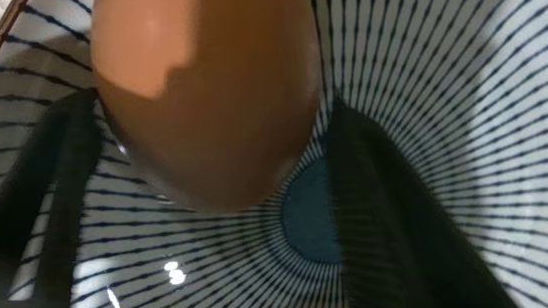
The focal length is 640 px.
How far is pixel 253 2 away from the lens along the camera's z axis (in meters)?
0.109

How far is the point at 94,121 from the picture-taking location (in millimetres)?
119

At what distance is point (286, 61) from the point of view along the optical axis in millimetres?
115

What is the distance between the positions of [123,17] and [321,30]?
5.7cm

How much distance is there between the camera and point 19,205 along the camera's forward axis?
0.089m

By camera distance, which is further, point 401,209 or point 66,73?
point 66,73

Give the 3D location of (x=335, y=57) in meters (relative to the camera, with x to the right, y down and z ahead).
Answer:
(0.014, -0.023, 0.155)

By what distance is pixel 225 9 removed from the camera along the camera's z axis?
10.7cm

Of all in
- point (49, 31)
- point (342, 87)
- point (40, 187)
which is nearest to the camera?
point (40, 187)

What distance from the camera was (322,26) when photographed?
151mm

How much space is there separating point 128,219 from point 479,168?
0.295 feet

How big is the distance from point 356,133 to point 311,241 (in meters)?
0.056

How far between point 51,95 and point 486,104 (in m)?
0.106

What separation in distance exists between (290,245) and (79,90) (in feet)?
0.225

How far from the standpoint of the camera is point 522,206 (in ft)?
0.592

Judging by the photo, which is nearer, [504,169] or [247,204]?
[247,204]

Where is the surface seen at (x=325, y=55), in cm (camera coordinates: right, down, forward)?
(1.1, -2.3, 15.4)

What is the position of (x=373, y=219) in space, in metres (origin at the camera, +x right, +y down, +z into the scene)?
(0.014, 0.010, 0.100)

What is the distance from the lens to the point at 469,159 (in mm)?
174

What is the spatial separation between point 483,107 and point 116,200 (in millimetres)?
93

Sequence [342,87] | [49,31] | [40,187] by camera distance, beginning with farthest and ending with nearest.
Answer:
[342,87]
[49,31]
[40,187]

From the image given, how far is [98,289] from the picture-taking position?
0.146 meters

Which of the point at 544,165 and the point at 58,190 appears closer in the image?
the point at 58,190
